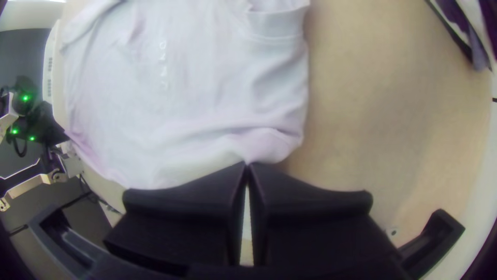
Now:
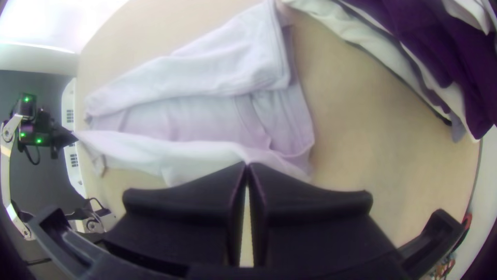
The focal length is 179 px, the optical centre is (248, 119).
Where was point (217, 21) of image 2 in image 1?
out of view
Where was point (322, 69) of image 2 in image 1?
out of view
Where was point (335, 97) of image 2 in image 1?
out of view
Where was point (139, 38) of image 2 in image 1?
out of view
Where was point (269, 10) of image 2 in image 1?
out of view
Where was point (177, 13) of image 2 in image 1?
out of view
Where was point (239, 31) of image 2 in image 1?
out of view
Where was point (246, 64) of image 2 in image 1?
out of view
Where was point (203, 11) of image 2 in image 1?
out of view
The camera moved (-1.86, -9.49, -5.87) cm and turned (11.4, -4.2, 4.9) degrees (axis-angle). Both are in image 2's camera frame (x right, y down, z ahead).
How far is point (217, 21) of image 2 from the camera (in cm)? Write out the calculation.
Same point in image 1: out of view, so can't triangulate
Depth ~ 24.4 cm
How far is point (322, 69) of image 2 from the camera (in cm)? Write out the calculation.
Same point in image 1: out of view, so can't triangulate
Depth ~ 19.8 cm
